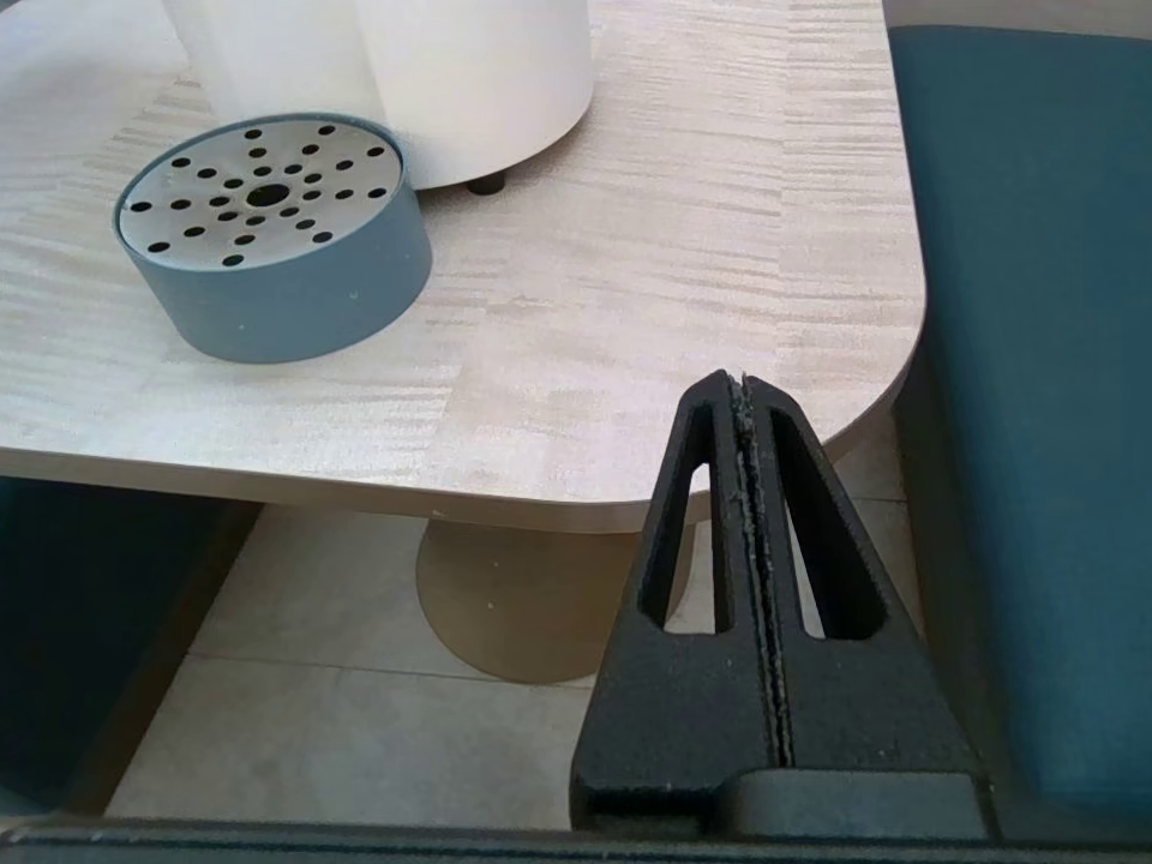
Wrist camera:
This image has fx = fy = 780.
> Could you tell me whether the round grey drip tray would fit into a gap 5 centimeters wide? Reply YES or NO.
NO
